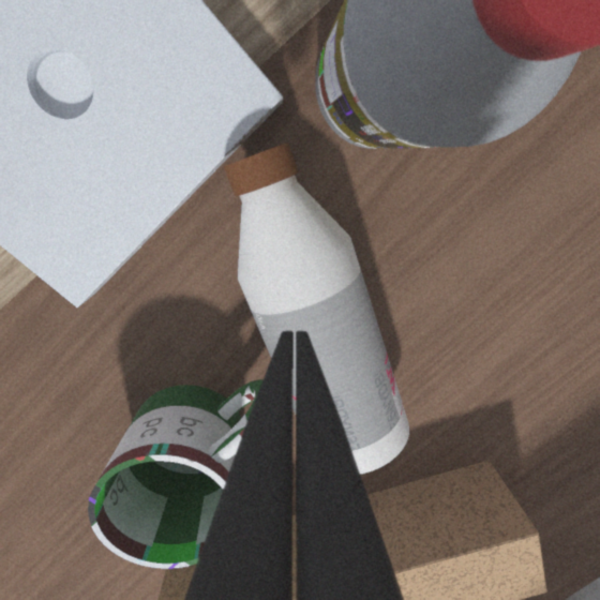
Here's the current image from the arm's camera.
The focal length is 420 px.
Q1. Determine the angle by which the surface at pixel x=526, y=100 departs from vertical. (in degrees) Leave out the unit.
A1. 30

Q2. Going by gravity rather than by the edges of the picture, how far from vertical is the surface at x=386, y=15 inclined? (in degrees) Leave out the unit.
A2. 30

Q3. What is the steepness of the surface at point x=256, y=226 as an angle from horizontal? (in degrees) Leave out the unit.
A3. 41

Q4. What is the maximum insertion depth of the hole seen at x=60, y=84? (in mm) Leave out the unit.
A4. 7

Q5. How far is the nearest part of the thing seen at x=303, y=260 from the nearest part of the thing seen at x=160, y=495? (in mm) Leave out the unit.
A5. 5

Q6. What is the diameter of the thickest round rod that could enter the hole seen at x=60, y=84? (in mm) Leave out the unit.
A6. 26

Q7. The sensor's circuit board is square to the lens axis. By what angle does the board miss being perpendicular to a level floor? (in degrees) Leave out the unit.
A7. 70

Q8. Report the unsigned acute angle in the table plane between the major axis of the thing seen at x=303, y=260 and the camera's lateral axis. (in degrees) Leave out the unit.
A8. 71

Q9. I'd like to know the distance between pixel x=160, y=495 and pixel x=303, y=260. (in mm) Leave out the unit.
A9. 173

